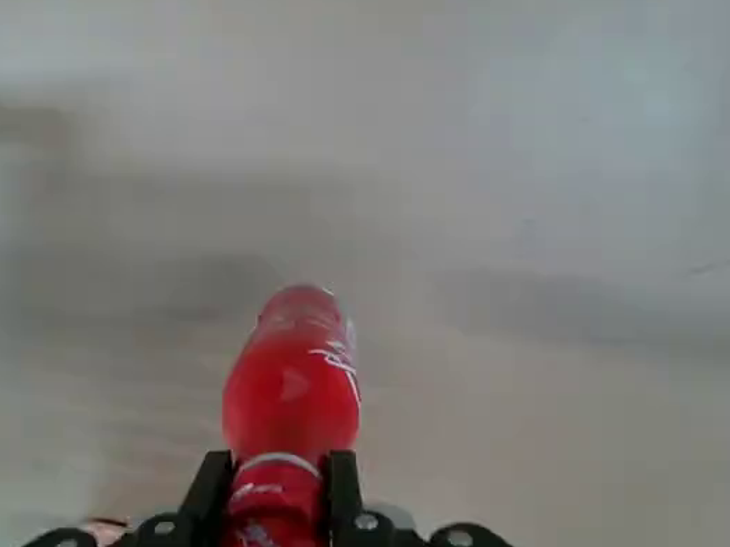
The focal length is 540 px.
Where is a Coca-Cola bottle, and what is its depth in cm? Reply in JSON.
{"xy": [291, 413], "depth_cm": 16.3}
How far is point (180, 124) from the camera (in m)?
0.458
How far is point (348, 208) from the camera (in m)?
0.448
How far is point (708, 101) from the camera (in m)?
0.377
